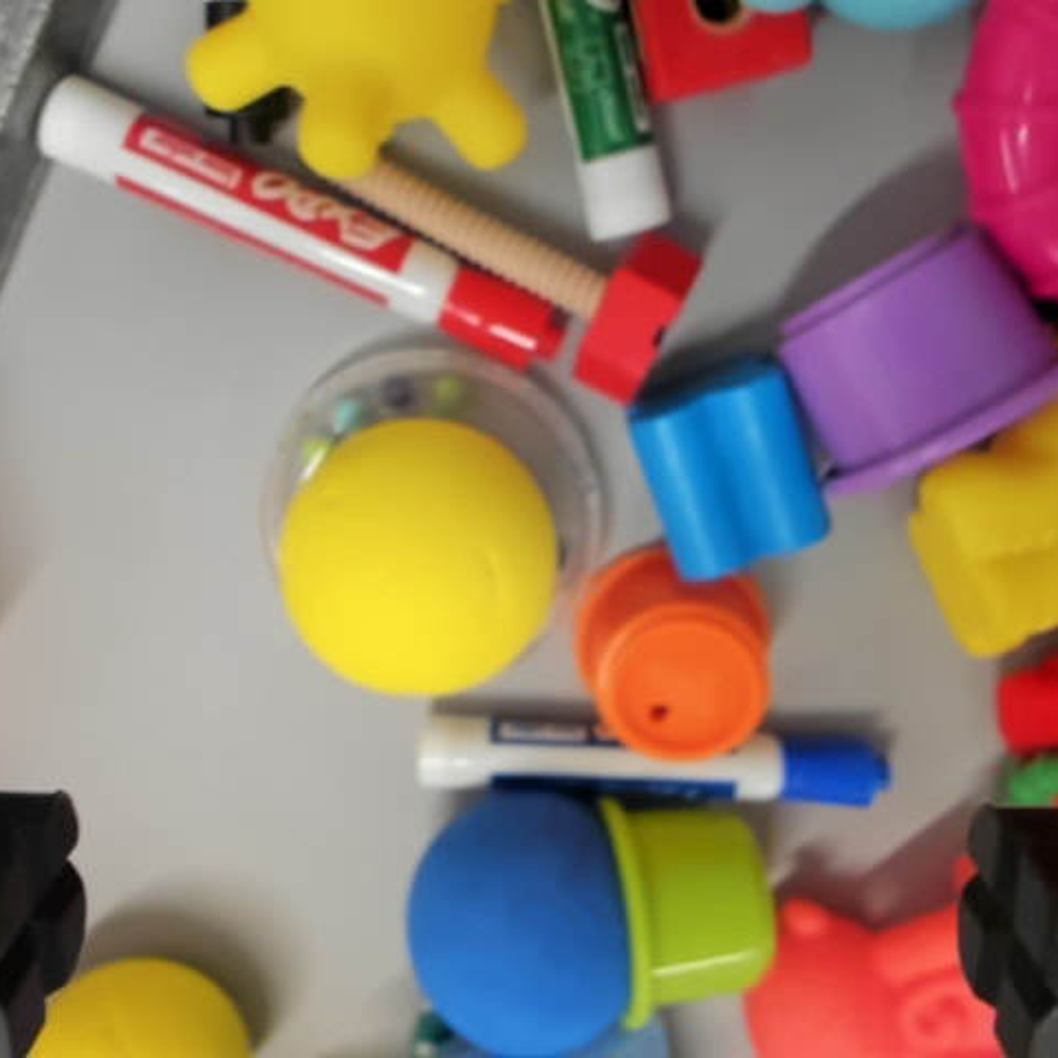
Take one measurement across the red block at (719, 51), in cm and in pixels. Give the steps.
True span ≈ 3.3 cm
Endpoints: (642, 51), (810, 51)
Span in the image = 810 − 642 = 168 px
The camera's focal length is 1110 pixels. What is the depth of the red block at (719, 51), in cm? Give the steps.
Depth = focal length × true span ÷ span in the image = 1110 × 3.3 ÷ 168 = 21.8 cm
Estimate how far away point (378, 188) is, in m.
0.252
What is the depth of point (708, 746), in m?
0.268
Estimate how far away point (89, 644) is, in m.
0.300
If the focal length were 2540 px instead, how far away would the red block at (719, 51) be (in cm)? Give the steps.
Depth = focal length × true span ÷ span in the image = 2540 × 3.3 ÷ 168 = 49.9 cm
